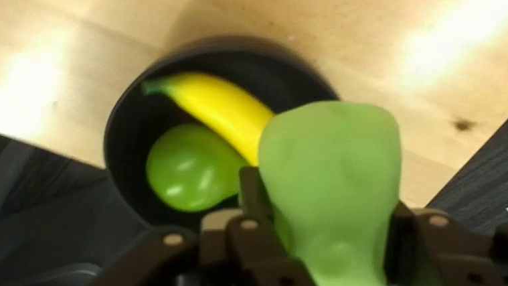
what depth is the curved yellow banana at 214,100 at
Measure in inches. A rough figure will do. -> It's 13 in away.
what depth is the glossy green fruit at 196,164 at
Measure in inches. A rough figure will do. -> It's 14 in away.
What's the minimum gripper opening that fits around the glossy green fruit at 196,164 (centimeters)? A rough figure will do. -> 7 cm wide.
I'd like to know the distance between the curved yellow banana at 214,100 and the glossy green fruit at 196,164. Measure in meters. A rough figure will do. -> approx 0.05 m
